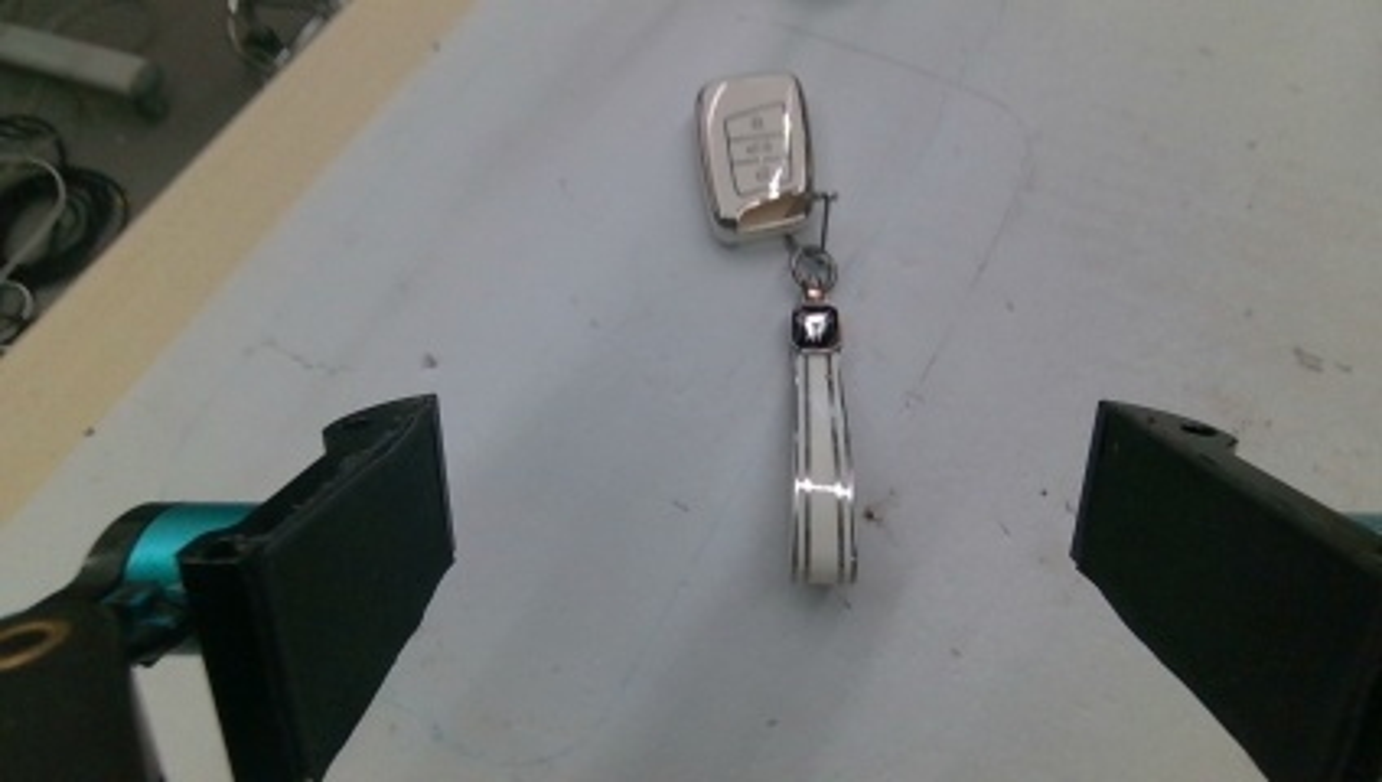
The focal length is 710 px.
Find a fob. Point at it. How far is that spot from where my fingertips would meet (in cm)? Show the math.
Where the fingertips would meet: at (751, 437), depth ≈ 11.4 cm
Fob: at (751, 105), depth ≈ 25.8 cm
Ahead = object depth - fingertip depth = 25.8 - 11.4 = 14.4 cm
Right of the fingertips ≈ 1.2 cm
Down from the fingertips ≈ -11.2 cm
Straight-line distance = √(ahead² + right² + down²) = √(14.4² + 1.2² + (-11.2)²) = 18.3 cm
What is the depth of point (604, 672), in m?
0.202
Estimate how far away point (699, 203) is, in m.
0.259
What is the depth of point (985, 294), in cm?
23.6
